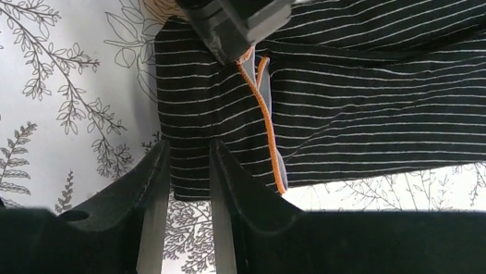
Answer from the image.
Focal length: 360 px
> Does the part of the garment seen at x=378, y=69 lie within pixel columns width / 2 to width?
yes
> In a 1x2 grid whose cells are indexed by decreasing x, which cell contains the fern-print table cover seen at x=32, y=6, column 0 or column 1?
column 1
